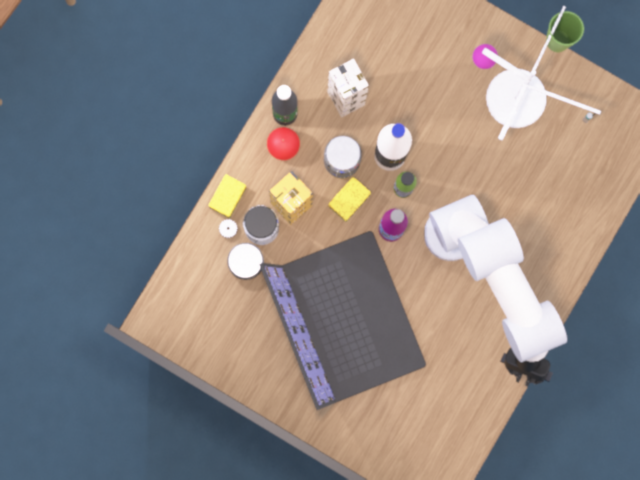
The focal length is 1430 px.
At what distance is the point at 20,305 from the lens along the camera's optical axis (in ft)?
13.910

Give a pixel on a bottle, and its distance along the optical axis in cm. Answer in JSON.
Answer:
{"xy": [392, 147], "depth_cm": 321.3}

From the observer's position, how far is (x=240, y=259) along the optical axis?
3362mm

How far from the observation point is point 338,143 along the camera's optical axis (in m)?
3.331

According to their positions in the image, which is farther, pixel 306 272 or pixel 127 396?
pixel 127 396

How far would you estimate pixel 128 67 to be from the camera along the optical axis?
4331 mm

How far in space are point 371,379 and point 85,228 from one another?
1280 mm

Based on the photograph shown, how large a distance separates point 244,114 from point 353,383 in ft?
4.063

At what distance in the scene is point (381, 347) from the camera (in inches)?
132.45

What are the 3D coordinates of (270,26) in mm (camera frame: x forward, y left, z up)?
(4352, 150, 648)

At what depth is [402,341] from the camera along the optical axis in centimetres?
336.7

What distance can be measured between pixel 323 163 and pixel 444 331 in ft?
1.615

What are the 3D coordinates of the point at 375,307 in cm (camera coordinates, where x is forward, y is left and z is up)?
(337.6, -13.1, -15.9)

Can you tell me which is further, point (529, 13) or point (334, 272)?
point (529, 13)

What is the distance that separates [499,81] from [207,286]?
85.4 cm

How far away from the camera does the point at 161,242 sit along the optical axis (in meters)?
4.268

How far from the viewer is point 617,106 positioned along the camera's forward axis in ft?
11.332
